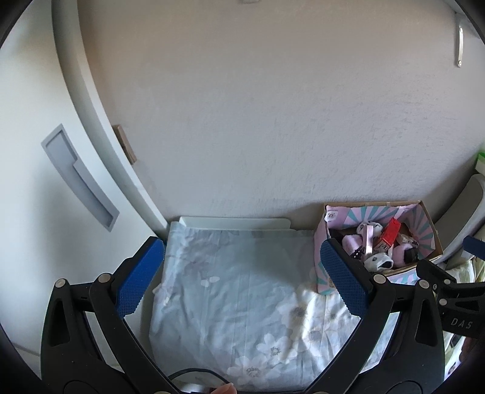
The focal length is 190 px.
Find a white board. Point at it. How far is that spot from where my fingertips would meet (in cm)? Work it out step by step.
Where the fingertips would meet: at (241, 243), depth ≈ 13.1 cm
White board: at (236, 222), depth ≈ 47.9 cm
Ahead = object depth − fingertip depth = 47.9 − 13.1 = 34.8 cm
Right of the fingertips ≈ -1.3 cm
Down from the fingertips ≈ 3.7 cm
Distance = √(ahead² + right² + down²) = √(34.8² + (-1.3)² + 3.7²) = 35.0 cm
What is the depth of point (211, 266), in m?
0.43
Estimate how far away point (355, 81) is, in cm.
19.9
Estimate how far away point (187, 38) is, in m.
0.18
